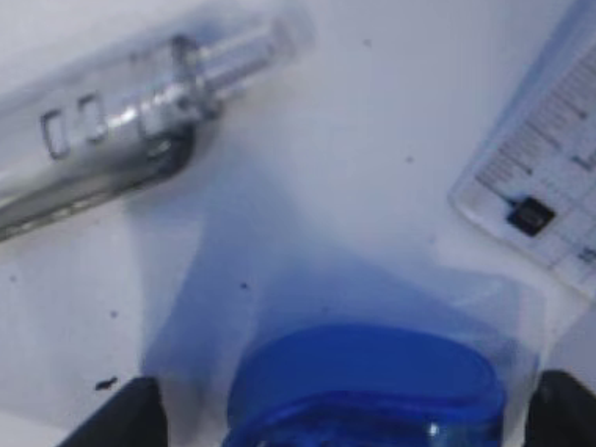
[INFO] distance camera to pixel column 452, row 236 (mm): 108
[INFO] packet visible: False
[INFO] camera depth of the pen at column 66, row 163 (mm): 95
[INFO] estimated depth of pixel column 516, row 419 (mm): 123
